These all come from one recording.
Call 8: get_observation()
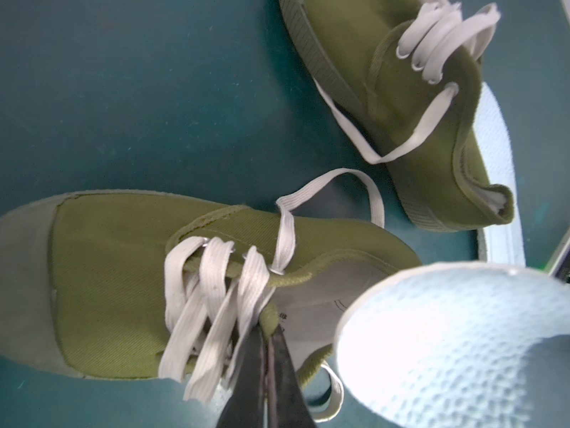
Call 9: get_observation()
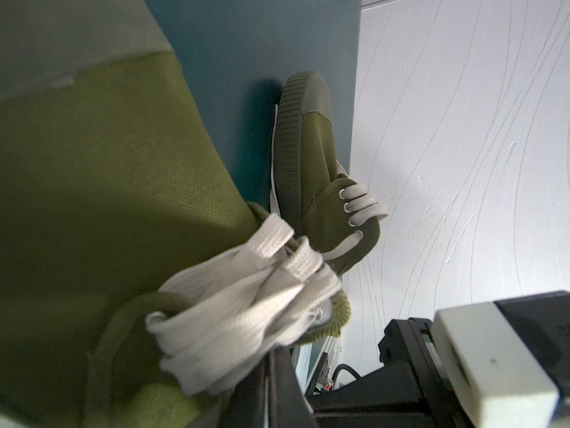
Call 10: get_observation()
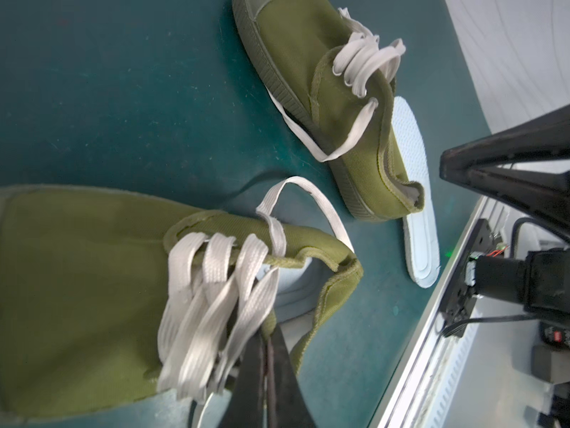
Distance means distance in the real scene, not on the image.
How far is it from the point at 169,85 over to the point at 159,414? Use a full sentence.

The Euclidean distance from the point at 169,85 to the point at 159,414 measures 23 cm.

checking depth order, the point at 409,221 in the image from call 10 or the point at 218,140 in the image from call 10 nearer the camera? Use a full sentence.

Measured from the camera, the closer of the point at 409,221 in the image from call 10 and the point at 218,140 in the image from call 10 is the point at 218,140 in the image from call 10.

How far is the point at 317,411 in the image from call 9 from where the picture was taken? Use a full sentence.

From the look of it, the point at 317,411 in the image from call 9 is 14 cm from the camera.

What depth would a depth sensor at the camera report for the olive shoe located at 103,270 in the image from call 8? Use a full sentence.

The olive shoe located at 103,270 in the image from call 8 lies at roughly 11 cm from the camera.

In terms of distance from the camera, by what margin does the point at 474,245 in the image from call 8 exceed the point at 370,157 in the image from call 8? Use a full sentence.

Relative to the point at 370,157 in the image from call 8, the point at 474,245 in the image from call 8 is further back by 9 cm.

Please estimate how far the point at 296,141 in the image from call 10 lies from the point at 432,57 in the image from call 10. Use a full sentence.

The 3D distance between the point at 296,141 in the image from call 10 and the point at 432,57 in the image from call 10 comes to 31 cm.

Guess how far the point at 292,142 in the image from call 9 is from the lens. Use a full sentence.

The depth of the point at 292,142 in the image from call 9 is 21 cm.

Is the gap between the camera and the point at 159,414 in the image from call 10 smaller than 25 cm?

yes

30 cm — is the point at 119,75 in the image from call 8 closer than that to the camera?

yes

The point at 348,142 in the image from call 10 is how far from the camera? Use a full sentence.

The depth of the point at 348,142 in the image from call 10 is 19 cm.

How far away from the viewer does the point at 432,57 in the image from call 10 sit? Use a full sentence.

The distance from the camera to the point at 432,57 in the image from call 10 is 39 cm.

